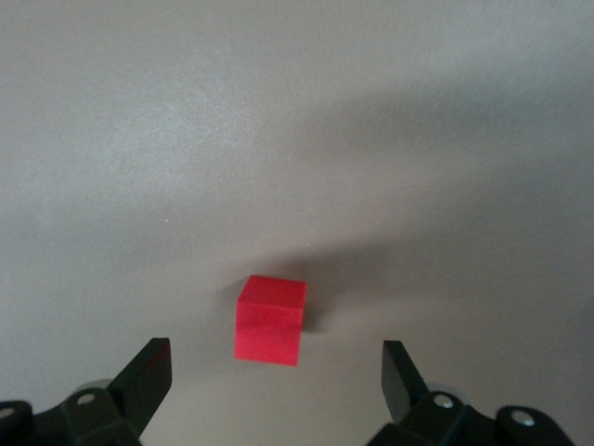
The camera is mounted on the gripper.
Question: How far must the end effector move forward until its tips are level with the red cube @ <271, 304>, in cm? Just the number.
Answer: 3.3

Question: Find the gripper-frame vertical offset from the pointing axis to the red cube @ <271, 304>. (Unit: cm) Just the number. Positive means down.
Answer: -1.8

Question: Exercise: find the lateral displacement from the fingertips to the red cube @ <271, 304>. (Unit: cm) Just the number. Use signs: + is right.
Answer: -0.5

